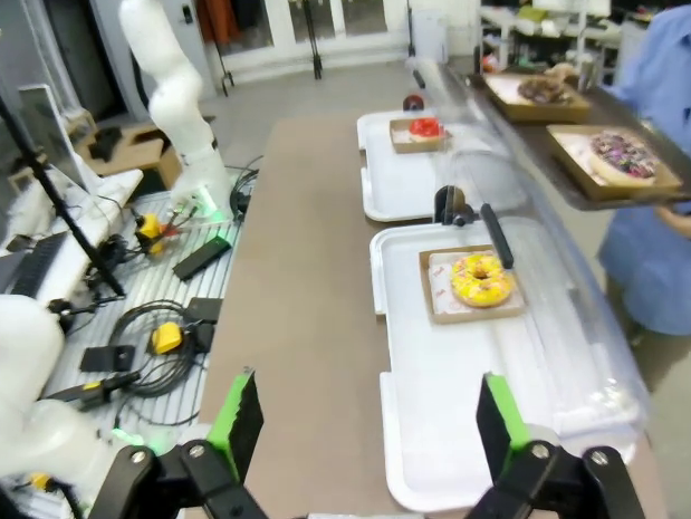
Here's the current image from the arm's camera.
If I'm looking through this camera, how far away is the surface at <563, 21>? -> 260.2 cm
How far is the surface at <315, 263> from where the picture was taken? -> 69.4 cm
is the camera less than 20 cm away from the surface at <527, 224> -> No
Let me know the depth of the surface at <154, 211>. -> 118.0 cm
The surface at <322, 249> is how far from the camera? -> 71.7 cm
